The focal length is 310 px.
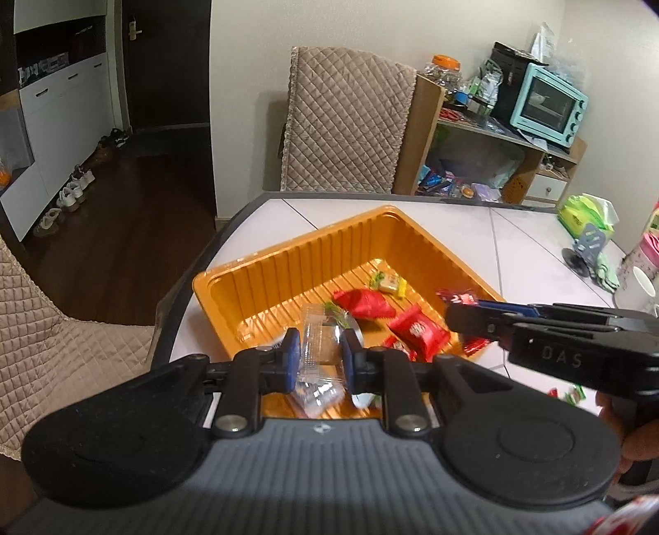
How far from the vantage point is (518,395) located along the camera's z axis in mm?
61

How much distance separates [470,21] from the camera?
35.52 inches

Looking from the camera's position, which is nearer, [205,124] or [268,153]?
[268,153]

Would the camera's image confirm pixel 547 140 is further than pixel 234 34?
Yes

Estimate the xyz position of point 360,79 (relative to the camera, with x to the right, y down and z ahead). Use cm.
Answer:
(13.0, -61.2, 90.7)

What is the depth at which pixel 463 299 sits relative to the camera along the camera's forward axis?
0.201m

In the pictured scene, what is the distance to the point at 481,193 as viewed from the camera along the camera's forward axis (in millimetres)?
1163

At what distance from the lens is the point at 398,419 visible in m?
0.062

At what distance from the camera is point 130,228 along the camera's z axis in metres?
1.466

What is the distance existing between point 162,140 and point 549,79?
2.770m

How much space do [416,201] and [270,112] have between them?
2.899 ft

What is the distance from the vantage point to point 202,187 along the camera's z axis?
179.4 cm

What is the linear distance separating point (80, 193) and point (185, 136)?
1089mm

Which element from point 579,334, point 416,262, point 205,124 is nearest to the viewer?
point 579,334

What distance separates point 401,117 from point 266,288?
3.073 feet

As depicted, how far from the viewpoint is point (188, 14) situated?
5.726ft

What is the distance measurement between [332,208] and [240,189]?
1.038 metres

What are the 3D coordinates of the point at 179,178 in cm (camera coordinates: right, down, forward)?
(-95.6, -54.6, 185.2)

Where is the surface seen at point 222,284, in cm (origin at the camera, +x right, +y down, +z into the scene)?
(-9.7, 2.4, 28.8)

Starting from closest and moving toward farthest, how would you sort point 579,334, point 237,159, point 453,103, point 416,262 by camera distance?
point 579,334
point 416,262
point 453,103
point 237,159

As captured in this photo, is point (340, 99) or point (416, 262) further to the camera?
point (340, 99)

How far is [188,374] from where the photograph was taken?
0.081m

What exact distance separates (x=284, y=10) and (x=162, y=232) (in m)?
1.216
